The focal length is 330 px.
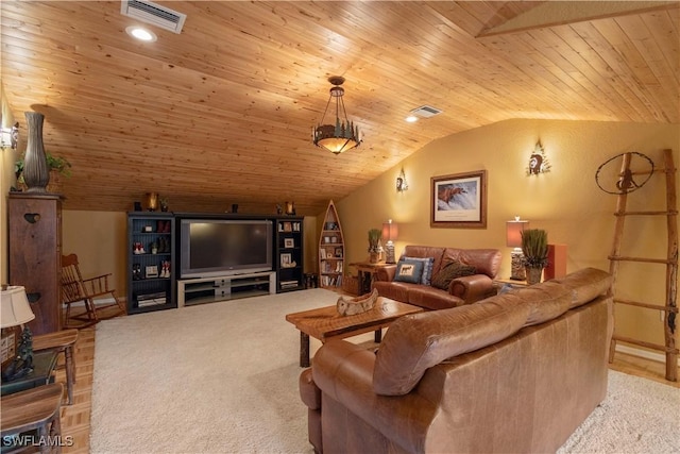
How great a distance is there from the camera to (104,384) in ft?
8.36

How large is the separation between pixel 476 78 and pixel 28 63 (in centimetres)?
364

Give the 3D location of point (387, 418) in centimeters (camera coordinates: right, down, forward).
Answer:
(18, 72, 123)

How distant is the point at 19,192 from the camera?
8.88ft

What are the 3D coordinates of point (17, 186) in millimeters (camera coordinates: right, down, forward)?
(-3124, -391, 3182)

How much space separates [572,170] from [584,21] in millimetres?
2371

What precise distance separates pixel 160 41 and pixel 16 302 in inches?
76.2

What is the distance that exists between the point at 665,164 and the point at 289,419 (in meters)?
3.81

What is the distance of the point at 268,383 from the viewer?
102 inches

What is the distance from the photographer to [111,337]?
11.8 feet

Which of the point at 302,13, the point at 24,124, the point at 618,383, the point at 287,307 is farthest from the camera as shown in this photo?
the point at 287,307

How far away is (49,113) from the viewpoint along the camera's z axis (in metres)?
3.15

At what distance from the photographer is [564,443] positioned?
1.89 m

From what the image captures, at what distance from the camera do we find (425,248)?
194 inches

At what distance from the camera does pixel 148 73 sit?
2826mm

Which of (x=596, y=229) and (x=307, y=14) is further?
(x=596, y=229)

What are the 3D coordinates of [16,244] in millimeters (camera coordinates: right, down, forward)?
(-2601, 137, 2641)

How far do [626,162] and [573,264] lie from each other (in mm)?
1175

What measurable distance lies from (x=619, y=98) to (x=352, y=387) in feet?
10.1

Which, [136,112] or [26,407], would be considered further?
[136,112]

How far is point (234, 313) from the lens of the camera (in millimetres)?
4586

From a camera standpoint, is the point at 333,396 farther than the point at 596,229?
No

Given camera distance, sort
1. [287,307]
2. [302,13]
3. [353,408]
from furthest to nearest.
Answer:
1. [287,307]
2. [302,13]
3. [353,408]
